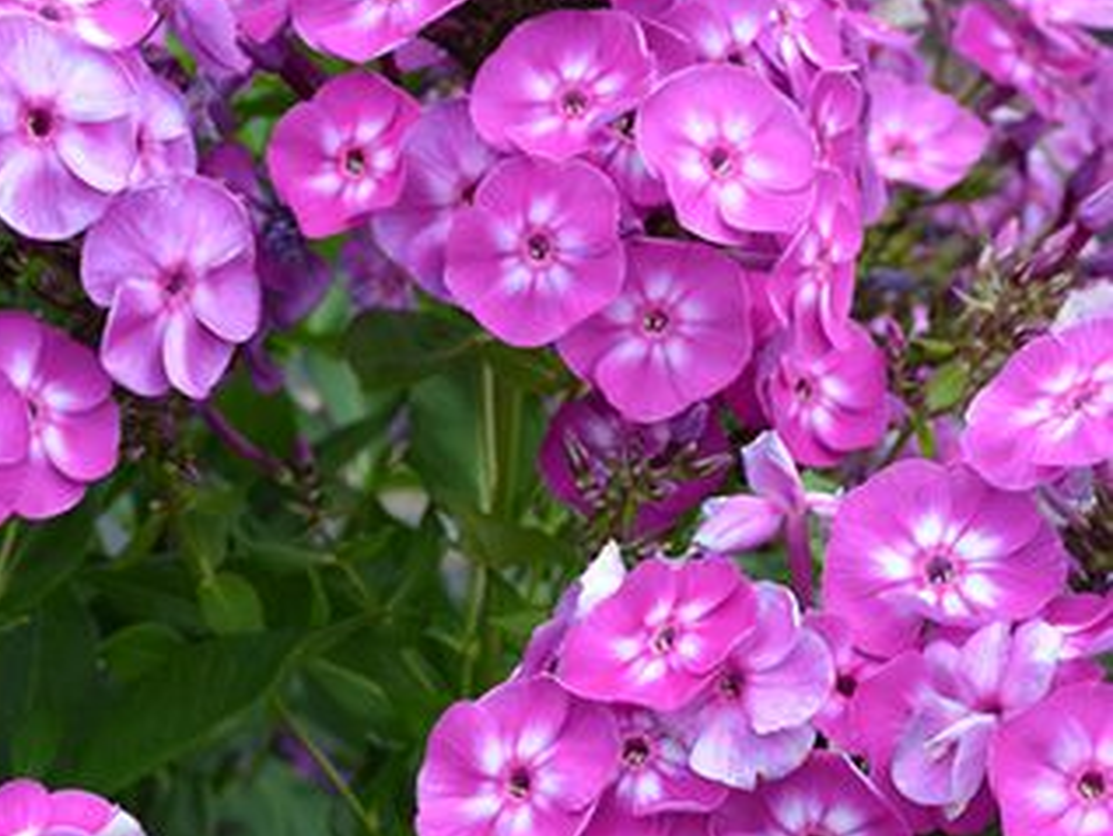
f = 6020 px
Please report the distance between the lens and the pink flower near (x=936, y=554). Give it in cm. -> It's 74 cm away.
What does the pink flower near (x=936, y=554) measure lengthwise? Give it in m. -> Estimated 0.03 m.
